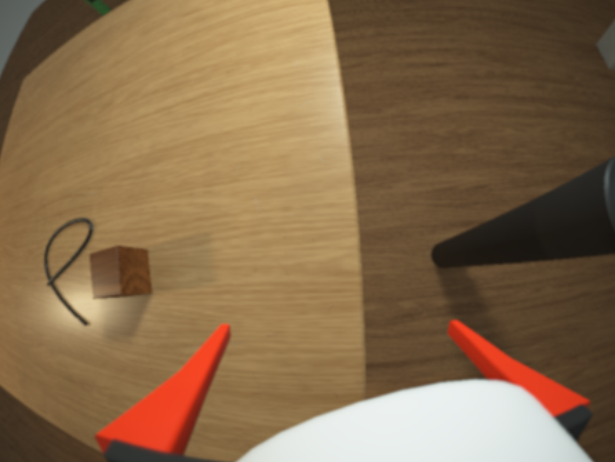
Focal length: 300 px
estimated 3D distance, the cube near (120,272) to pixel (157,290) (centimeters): 4.5
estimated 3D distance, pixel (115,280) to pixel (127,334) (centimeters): 7.8
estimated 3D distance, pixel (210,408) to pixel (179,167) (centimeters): 22.8
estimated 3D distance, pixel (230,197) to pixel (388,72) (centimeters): 110.5
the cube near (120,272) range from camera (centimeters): 21.7
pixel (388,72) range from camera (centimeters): 107.5
